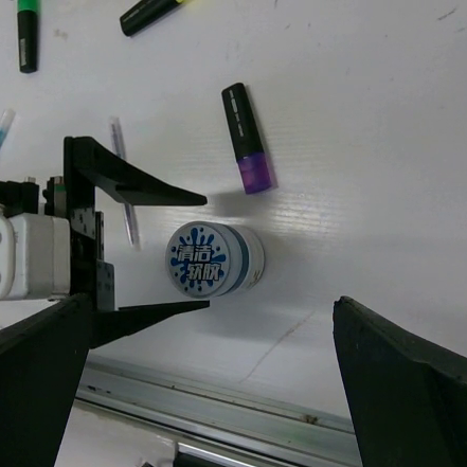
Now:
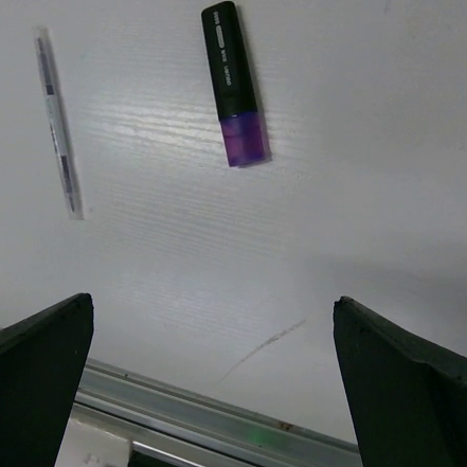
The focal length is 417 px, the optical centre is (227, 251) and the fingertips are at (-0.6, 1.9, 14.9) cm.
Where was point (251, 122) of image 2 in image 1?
[259, 159]
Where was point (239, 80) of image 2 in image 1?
[249, 132]
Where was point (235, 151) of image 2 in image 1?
[249, 181]
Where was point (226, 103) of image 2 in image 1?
[240, 148]
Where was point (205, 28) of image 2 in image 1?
[224, 101]
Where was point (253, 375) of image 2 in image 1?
[277, 368]
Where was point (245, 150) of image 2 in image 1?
[256, 180]
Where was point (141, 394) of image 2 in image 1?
[186, 401]
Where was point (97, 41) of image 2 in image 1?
[152, 121]
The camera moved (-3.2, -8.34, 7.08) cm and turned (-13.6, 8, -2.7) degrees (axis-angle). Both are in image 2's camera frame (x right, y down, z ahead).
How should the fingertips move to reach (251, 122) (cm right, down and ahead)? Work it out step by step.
Match in image 1: (259, 159)
Lens distortion: small
Without the rotation = (259, 159) rotated by (13.6, -8, 2.7) degrees = (208, 48)
Shift in y = 48 − 122 = -74 px
Pixels from centre = 48 − 251 = -203 px
Depth = (focal length × move down − pixels from centre × move ahead) / shift = (417 × (-8.34) − (-203) × 7.08) / (-74) = (-3477.78 − (-1437.24)) / (-74) = -2040.54 / (-74) = 27.6 cm
Right of the camera = (x − centre x) × depth / focal length = (251 − 227) × 27.6 / 417 = 1.6 cm
Down from the camera = (y − centre y) × depth / focal length = (122 − 251) × 27.6 / 417 = -8.5 cm
From the fingertips = (right, down, depth) − fingertips = (1.6, -8.5, 27.6) − (-0.6, 1.9, 14.9) = (2.2, -10.4, 12.7) cm
Between the fingers? no
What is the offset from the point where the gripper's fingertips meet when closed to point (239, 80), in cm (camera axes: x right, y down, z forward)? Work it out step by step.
Match in image 1: (249, 132)
Lens distortion: small
Without the rotation = (249, 132) rotated by (13.6, -8, 2.7) degrees = (198, 14)
Shift in y = 14 − 80 = -66 px
Pixels from centre = 14 − 251 = -237 px
Depth = (focal length × move down − pixels from centre × move ahead) / shift = (417 × (-8.34) − (-237) × 7.08) / (-66) = (-3477.78 − (-1677.96)) / (-66) = -1799.82 / (-66) = 27.3 cm
Right of the camera = (x − centre x) × depth / focal length = (239 − 227) × 27.3 / 417 = 0.8 cm
Down from the camera = (y − centre y) × depth / focal length = (80 − 251) × 27.3 / 417 = -11.2 cm
From the fingertips = (right, down, depth) − fingertips = (0.8, -11.2, 27.3) − (-0.6, 1.9, 14.9) = (1.4, -13.1, 12.4) cm
Between the fingers? no
